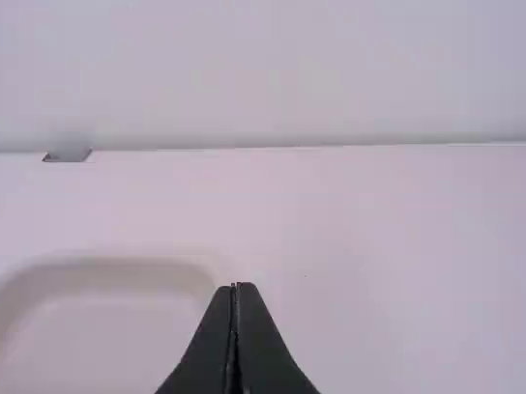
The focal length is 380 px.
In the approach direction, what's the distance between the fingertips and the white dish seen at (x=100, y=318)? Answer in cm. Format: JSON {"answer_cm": 15.8}
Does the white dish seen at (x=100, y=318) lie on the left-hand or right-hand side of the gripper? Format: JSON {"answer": "left"}
